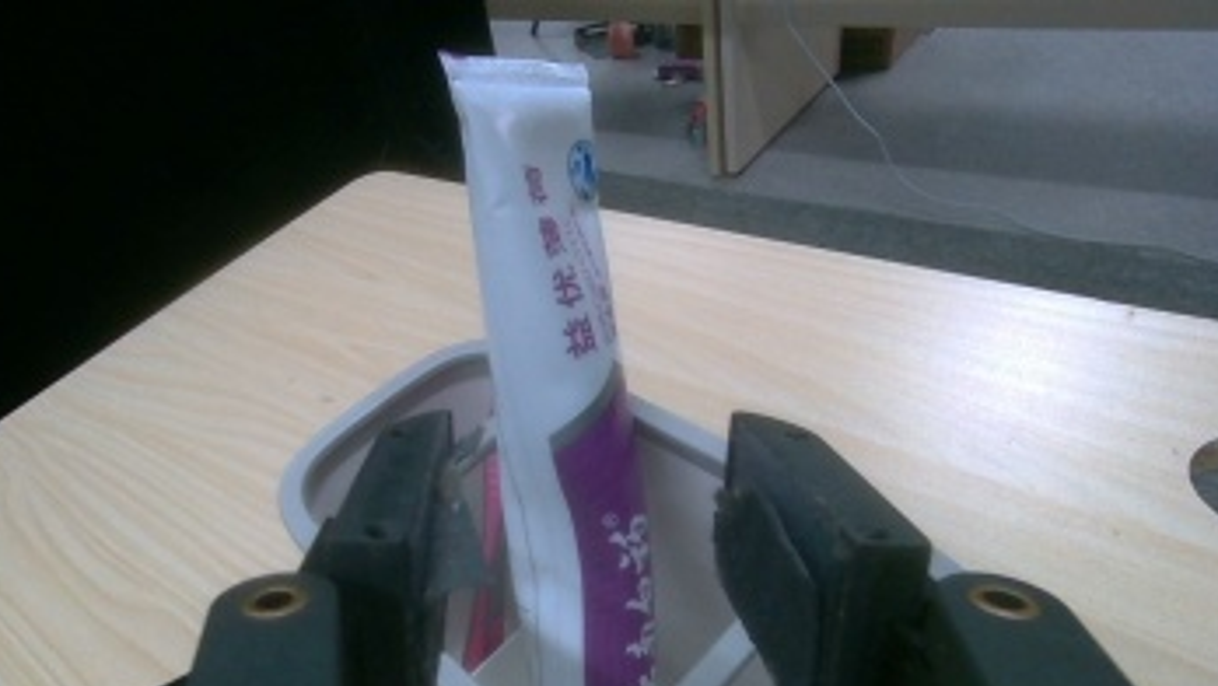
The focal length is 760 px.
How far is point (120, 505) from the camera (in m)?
0.368
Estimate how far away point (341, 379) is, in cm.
40.1
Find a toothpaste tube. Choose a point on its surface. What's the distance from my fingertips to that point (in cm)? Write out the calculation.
Where the fingertips would meet: at (580, 464), depth ≈ 11.2 cm
Toothpaste tube: at (565, 425), depth ≈ 15.8 cm
Forward = object depth - fingertip depth = 15.8 - 11.2 = 4.6 cm
Right of the fingertips ≈ 0.1 cm
Down from the fingertips ≈ -0.5 cm
Total distance = √(forward² + right² + down²) = √(4.6² + 0.1² + (-0.5)²) = 4.6 cm
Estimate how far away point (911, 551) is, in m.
0.070
